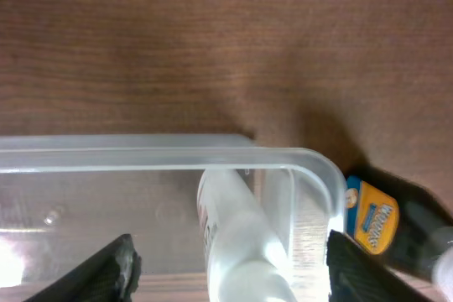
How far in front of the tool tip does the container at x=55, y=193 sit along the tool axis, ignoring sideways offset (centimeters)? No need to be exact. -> 9 cm.
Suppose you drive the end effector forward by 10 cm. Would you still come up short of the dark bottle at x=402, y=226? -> No.
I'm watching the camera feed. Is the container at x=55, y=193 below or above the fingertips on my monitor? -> Above.
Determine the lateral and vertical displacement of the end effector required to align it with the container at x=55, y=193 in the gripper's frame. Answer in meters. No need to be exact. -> 0.12 m left / 0.04 m down.
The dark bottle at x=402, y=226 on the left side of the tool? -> No.
